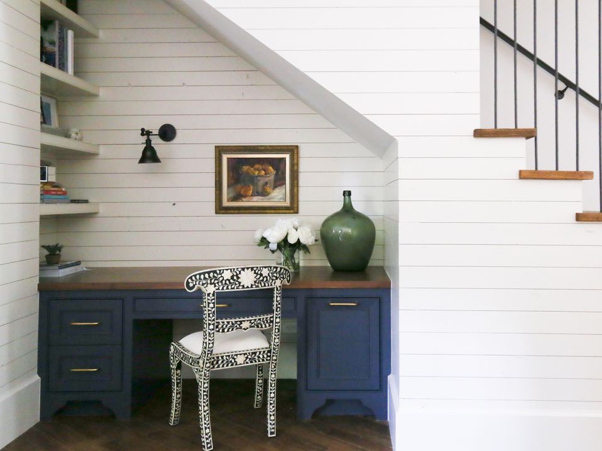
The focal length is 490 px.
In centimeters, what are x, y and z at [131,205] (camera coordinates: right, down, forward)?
(-116, -14, 336)

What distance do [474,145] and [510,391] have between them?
117 centimetres

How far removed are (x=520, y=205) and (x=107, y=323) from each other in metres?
2.24

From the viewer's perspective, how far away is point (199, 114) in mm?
3328

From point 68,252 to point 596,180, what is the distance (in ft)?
11.5

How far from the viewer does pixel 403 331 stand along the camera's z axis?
2292 millimetres

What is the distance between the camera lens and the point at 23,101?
2.58 metres

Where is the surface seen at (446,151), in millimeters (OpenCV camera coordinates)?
(680, -345, 2254)

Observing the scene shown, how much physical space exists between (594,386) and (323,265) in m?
1.69

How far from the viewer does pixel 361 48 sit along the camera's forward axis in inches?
90.0

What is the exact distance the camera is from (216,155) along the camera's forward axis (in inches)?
131

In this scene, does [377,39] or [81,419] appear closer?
[377,39]

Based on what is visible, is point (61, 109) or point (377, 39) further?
point (61, 109)

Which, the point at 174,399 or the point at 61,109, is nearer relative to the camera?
the point at 174,399

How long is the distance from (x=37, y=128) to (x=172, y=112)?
0.88 m

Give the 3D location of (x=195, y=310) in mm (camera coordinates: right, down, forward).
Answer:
(-584, 471, 2702)

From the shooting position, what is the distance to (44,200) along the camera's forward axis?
2906 mm

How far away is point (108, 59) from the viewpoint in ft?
11.0

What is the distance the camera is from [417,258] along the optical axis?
2269mm

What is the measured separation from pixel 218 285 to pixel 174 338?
132cm

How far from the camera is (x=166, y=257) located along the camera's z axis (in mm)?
3361

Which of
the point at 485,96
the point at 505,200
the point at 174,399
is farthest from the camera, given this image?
the point at 485,96

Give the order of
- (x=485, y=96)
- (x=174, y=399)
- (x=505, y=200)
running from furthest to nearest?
(x=485, y=96), (x=174, y=399), (x=505, y=200)
